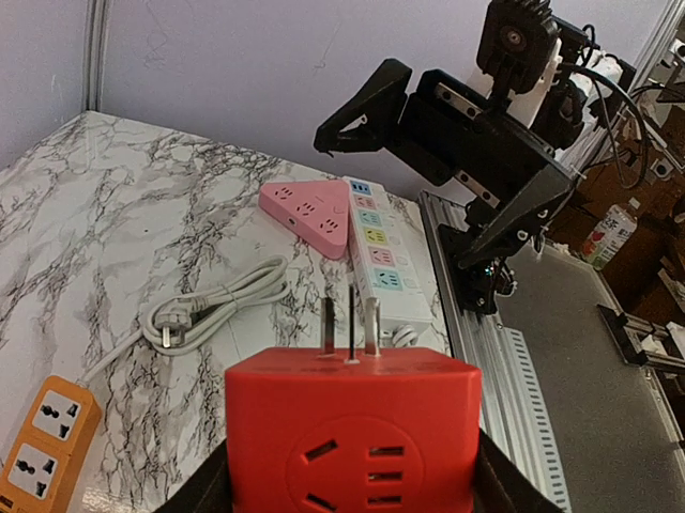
depth at pixel 562,53: 205 mm
distance between pixel 562,53 and pixel 84,166: 609 mm
depth reading for pixel 398,40: 534 mm
